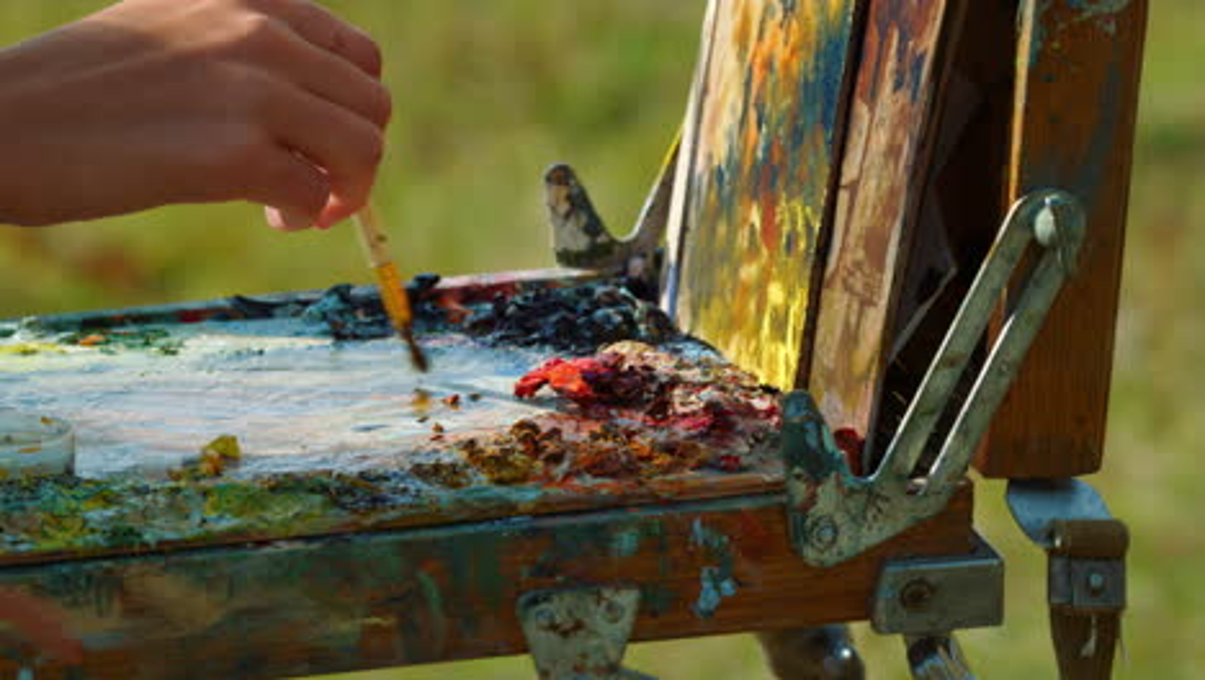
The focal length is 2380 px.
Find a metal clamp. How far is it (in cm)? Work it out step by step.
Location: (897, 480)
Edge pixels: (804, 557), (1082, 209)
Size in the image = √((1082 - 804)² + (557 - 209)²) = 445 px
Physical size ≈ 14.5 cm
Depth = focal length · physical size / size in the image = 2380 · 14.5 / 445 = 77.6 cm
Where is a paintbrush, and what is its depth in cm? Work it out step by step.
Location: (390, 282)
Edge pixels: (364, 207), (423, 372)
Size in the image = √((423 - 364)² + (372 - 207)²) = 175 px
Physical size ≈ 6.4 cm
Depth = focal length · physical size / size in the image = 2380 · 6.4 / 175 = 87.0 cm
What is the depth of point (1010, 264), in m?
0.77
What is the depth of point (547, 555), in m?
0.77
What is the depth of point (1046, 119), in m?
0.78
